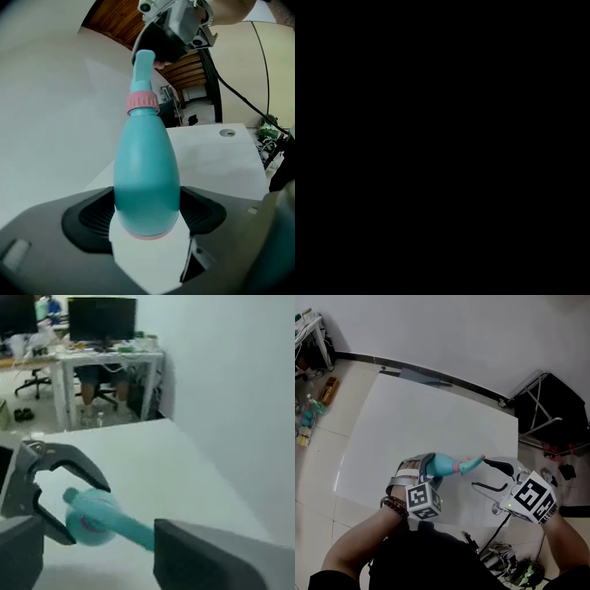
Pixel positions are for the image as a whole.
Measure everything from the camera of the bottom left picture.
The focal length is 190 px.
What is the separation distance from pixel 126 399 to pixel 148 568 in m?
1.842

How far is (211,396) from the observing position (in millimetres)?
1390

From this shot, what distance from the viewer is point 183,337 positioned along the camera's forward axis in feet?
4.761

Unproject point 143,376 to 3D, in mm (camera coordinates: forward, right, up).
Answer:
(1780, -21, 637)

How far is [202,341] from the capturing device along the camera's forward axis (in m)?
1.300

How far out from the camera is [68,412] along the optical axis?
70.22 inches

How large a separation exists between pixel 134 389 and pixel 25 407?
1307 mm

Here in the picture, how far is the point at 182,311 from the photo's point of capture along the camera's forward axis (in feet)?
4.454

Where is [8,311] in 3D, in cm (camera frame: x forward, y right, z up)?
(98.4, -102.2, 101.8)

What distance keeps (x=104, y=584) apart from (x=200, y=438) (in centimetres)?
142.8

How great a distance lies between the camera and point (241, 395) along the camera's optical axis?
3.814 ft

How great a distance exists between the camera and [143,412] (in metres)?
1.940

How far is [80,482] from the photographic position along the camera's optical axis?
43.5 centimetres

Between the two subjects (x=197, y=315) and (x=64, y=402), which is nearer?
(x=197, y=315)

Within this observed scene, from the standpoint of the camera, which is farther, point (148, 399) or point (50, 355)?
point (148, 399)

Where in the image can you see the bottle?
(98, 518)

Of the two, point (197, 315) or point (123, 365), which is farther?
point (123, 365)

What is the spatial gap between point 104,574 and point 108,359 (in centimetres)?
142.8
